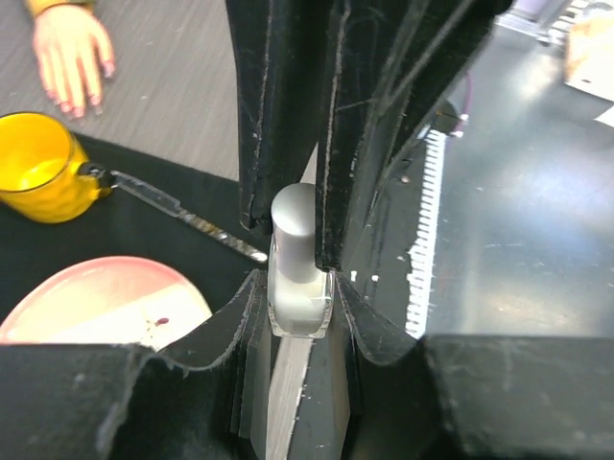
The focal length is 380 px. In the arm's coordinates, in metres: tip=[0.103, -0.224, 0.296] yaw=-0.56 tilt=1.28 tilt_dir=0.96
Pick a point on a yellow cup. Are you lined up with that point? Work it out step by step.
Yellow cup: at (52, 158)
Going straight down, the gripper lands at: (299, 278)
Error right in the image ≈ -0.247 m
Error up in the image ≈ 0.199 m
Image right, in the arm's axes = (cos(yaw), sin(yaw)) = (cos(-0.56), sin(-0.56)) = (0.847, -0.531)
Image up, in the arm's axes = (-sin(yaw), cos(yaw)) = (0.531, 0.847)
Move = error right × image right + error up × image up = -0.247 × (0.847, -0.531) + 0.199 × (0.531, 0.847) = (-0.104, 0.300) m
Goal = tip + move = (0.103, -0.224) + (-0.104, 0.300) = (-0.001, 0.076) m
Length of the move = √((-0.104)² + 0.300²) = 0.318 m
Lined up (within 0.02 m)? 0.318 ≥ 0.02, so no
